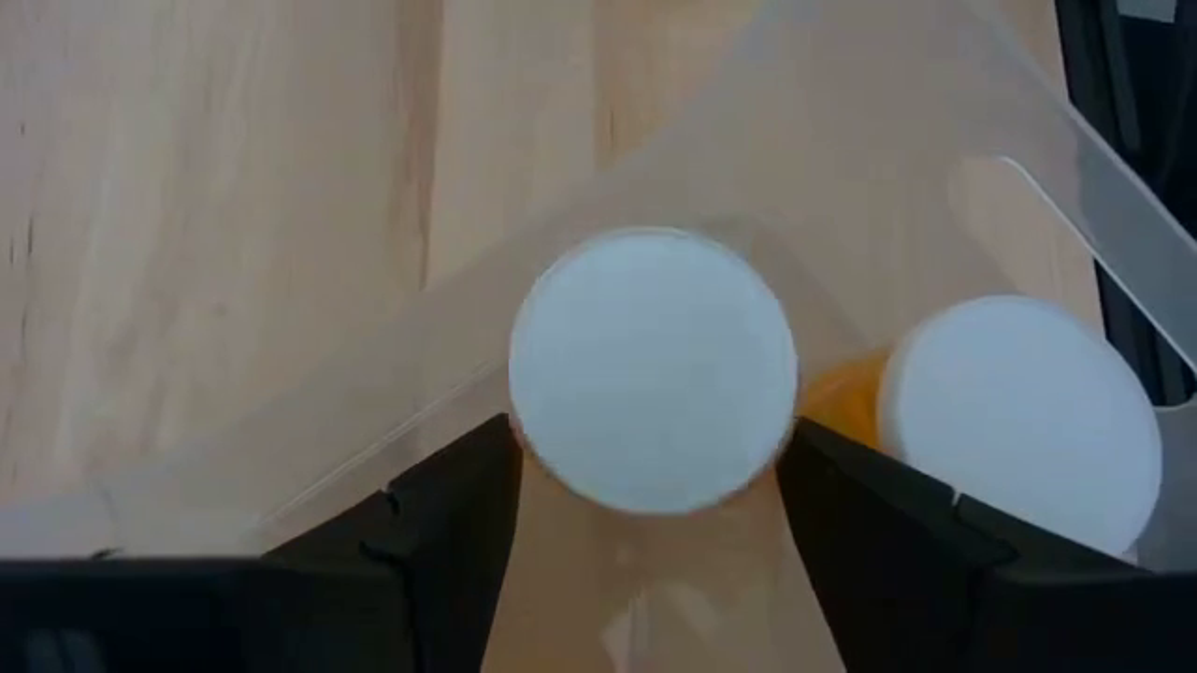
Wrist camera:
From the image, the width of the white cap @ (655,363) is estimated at 3.9 cm.
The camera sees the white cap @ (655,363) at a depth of 8.3 cm.
